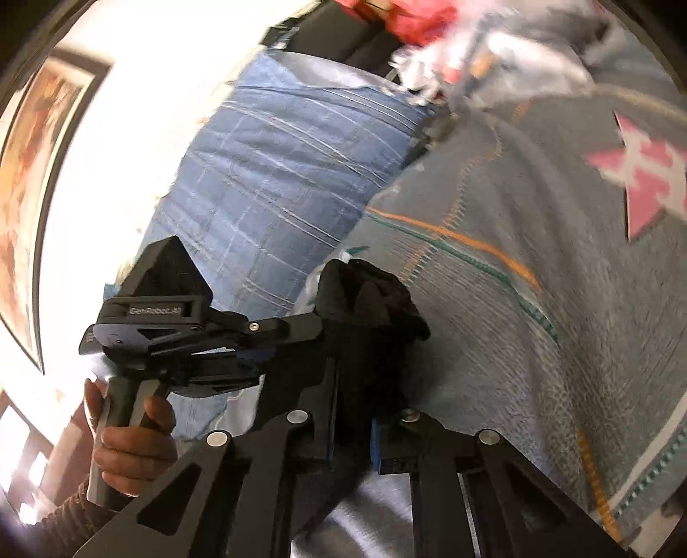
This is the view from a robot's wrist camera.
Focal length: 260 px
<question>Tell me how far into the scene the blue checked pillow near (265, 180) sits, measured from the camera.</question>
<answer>45.6 cm</answer>
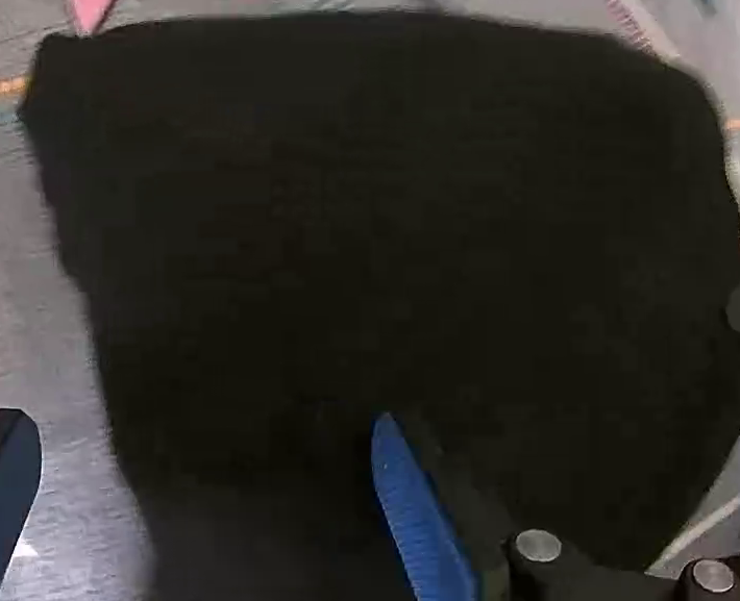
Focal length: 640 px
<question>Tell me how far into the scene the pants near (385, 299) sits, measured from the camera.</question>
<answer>15.7 cm</answer>
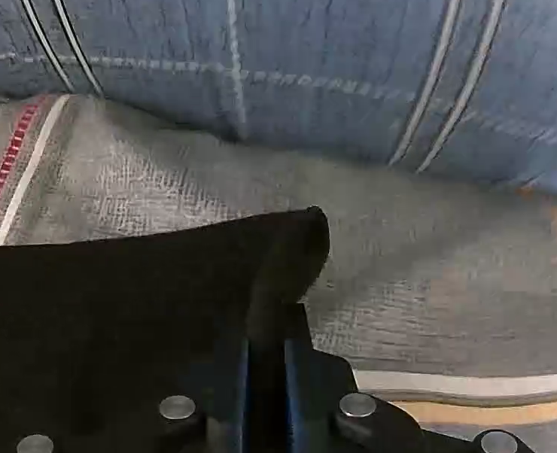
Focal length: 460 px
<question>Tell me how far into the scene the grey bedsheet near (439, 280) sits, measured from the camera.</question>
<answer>16.0 cm</answer>
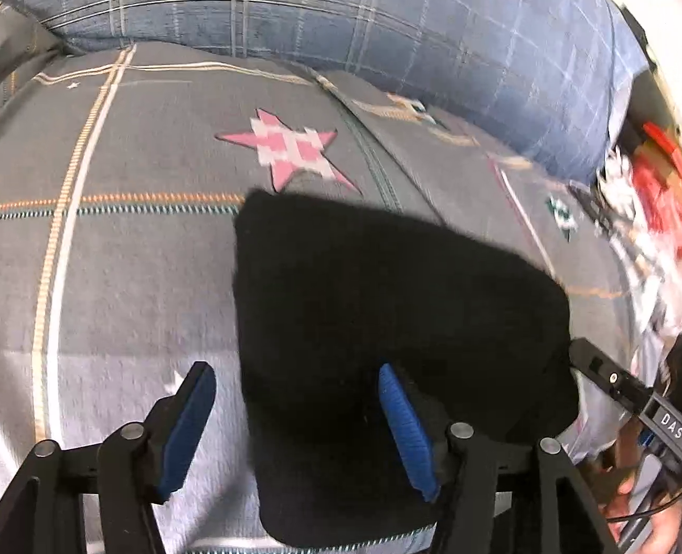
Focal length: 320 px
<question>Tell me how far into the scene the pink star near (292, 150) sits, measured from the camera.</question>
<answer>23.1 cm</answer>
